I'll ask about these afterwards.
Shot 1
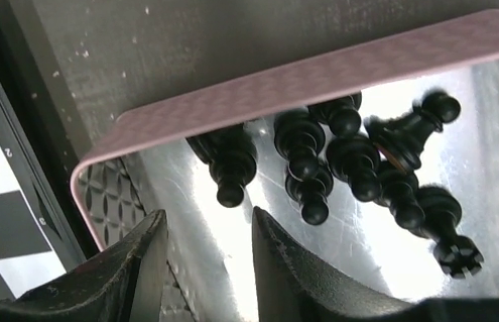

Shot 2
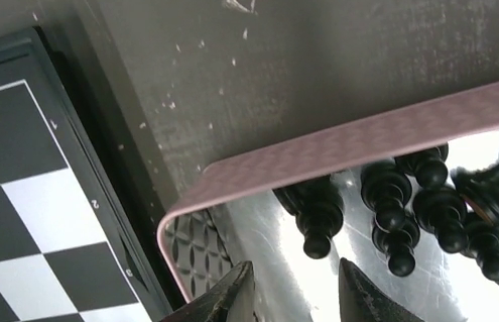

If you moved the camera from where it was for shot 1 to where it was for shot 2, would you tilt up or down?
Up.
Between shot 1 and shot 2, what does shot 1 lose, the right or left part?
Left.
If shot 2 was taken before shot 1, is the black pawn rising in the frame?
Yes.
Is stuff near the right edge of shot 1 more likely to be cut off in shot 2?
Yes.
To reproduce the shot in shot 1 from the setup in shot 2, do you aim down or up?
Down.
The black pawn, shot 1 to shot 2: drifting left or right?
Right.
